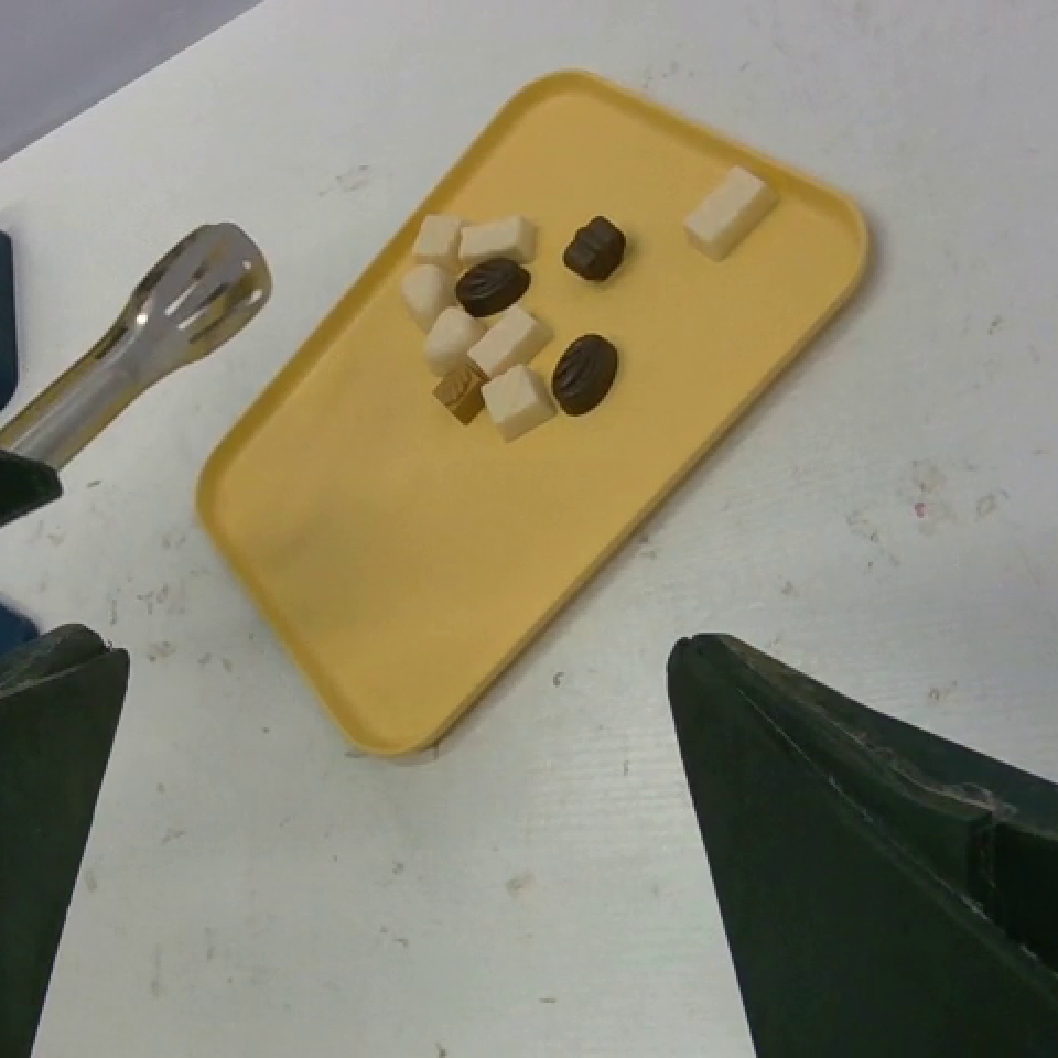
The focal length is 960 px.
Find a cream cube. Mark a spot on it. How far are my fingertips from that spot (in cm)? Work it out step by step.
Where the fingertips would meet: at (389, 645), depth ~ 14.9 cm
Cream cube: at (743, 199), depth ~ 39.7 cm
Forward = object depth - fingertip depth = 39.7 - 14.9 = 24.8 cm
Right of the fingertips ~ 14.3 cm
Down from the fingertips ~ -15.5 cm
Total distance = sqrt(forward**2 + right**2 + down**2) = sqrt(24.8**2 + 14.3**2 + (-15.5)**2) = 32.6 cm
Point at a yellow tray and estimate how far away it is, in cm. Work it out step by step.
Pixel: (413, 534)
Edges: (280, 636), (732, 141)
Span in the image = sqrt((732 - 280)**2 + (636 - 141)**2) = 670 px
Real span ~ 30.9 cm
Depth = focal length * real span / span in the image = 960 * 30.9 / 670 = 44.3 cm
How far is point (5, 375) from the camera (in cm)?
68.3
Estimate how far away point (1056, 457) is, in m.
0.319
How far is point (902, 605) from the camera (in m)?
0.330
